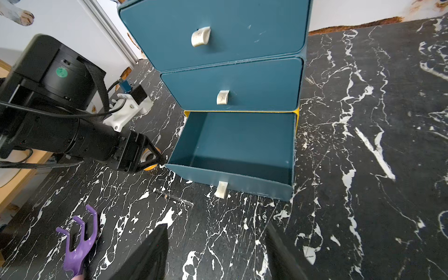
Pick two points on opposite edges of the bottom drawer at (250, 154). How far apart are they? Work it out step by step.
Actual span: about 20.0 cm
Edges: (173, 151), (293, 157)
Span in the image = sqrt((293 - 173)^2 + (157 - 151)^2) = 120 px
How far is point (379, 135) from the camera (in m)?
0.23
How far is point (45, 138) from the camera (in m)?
0.20
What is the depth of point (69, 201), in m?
0.38
